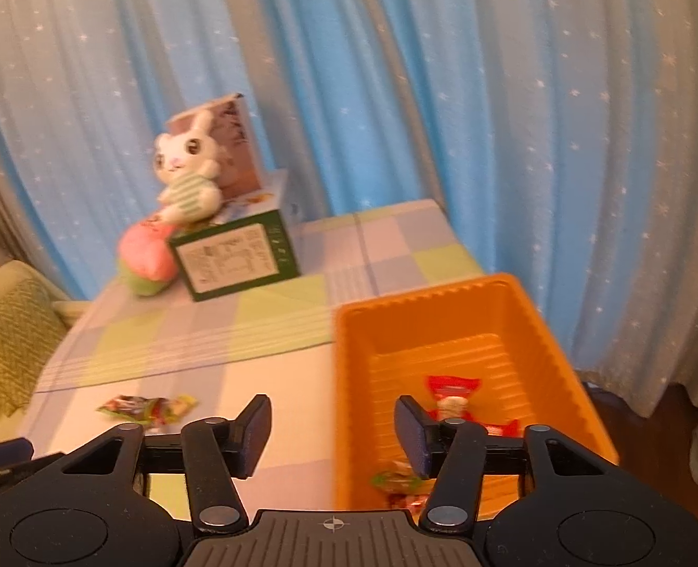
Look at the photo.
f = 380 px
<question>What distance separates the surface at (106, 292) from the camera? [m] Round it. Number only.</question>
<answer>0.79</answer>
<question>Estimate how far from the lens the surface at (230, 228) is. [m] Round it. Number only.</question>
<answer>0.59</answer>
<question>What's the range from the camera to the surface at (310, 301)? [m] Round it. Number only.</question>
<answer>0.58</answer>
<question>Judge whether the surface at (304, 249) lies more than 1 m away from the camera.</question>
<answer>no</answer>
<question>For this image, determine the depth of the surface at (353, 73). [m] Round it. Number only.</question>
<answer>0.77</answer>
<question>Is the surface at (3, 317) less than 0.4 m away from where the picture was taken?</question>
<answer>no</answer>
